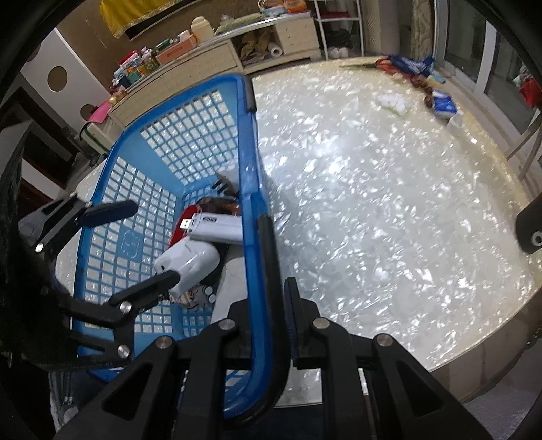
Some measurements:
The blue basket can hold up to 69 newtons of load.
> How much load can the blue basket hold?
The blue basket can hold up to 69 newtons.
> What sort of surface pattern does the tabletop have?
Mottled and pearly, like marble.
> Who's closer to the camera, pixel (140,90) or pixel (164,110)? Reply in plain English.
Between pixel (164,110) and pixel (140,90), the nearer to the camera turns out to be pixel (164,110).
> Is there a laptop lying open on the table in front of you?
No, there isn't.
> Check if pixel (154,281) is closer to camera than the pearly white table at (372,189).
Yes.
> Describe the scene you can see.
A blue basket with small holes in its sides sits on a shiny, pale table, with your black gripper around its rim. Inside it are several objects, including white, black and red ones. Cluttered surfaces and shelves stand in the background, and a few colourful items lie at the far end of the table.
